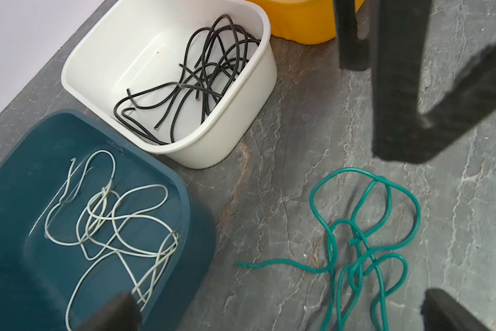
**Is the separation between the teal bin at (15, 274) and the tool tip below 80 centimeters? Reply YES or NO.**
YES

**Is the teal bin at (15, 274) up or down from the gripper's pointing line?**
down

